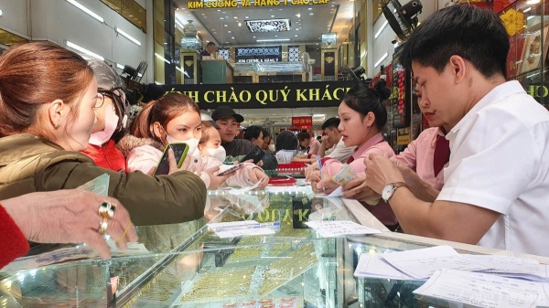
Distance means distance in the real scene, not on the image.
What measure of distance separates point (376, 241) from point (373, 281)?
232 mm

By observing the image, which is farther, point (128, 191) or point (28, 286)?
point (128, 191)

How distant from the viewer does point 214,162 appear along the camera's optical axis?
9.91ft

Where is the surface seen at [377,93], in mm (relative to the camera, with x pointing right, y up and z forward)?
(696, 408, 2816)

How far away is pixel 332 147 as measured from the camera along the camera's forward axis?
22.7ft

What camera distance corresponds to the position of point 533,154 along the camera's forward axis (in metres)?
1.17

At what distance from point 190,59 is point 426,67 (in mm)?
10259

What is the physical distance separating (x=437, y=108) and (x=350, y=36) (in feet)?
35.9

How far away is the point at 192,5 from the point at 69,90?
10584mm

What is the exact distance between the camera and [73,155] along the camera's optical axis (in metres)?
1.15

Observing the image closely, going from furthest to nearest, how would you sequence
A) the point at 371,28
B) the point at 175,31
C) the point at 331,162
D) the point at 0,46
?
the point at 175,31 > the point at 371,28 > the point at 0,46 > the point at 331,162

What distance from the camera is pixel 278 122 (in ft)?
45.8

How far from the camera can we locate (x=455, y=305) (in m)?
0.74

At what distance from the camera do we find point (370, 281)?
883 millimetres

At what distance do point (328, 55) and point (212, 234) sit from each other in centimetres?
1062

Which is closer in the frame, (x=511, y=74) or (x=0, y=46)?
(x=511, y=74)

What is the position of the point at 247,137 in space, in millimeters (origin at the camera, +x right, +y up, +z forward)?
(-464, 283, 7160)

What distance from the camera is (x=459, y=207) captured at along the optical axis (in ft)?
3.97

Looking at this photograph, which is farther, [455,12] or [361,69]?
[361,69]

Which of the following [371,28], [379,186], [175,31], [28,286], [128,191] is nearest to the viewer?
[28,286]

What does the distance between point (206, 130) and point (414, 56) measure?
243 cm

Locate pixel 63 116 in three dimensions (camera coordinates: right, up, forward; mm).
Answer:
(-641, 114, 1266)

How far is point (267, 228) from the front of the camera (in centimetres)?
133
